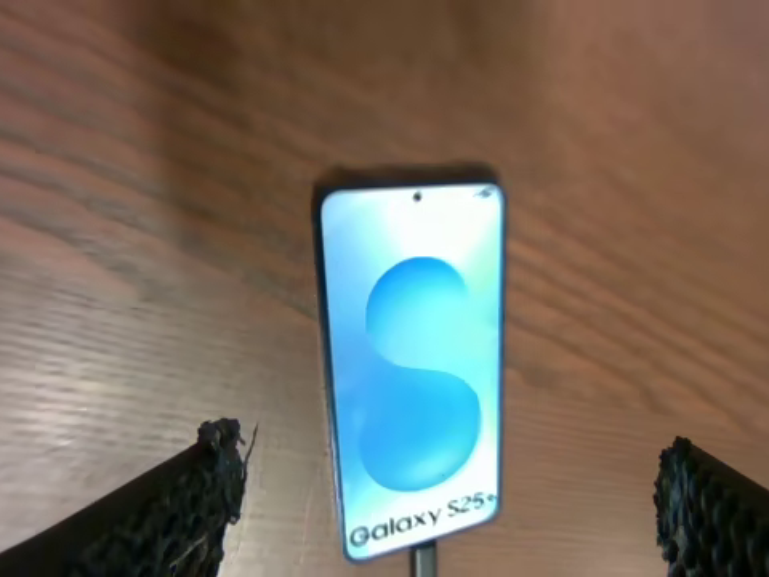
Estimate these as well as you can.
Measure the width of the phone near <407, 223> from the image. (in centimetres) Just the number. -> 7.4
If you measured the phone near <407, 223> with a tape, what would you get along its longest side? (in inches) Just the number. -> 6.3
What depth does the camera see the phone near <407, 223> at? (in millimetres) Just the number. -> 193
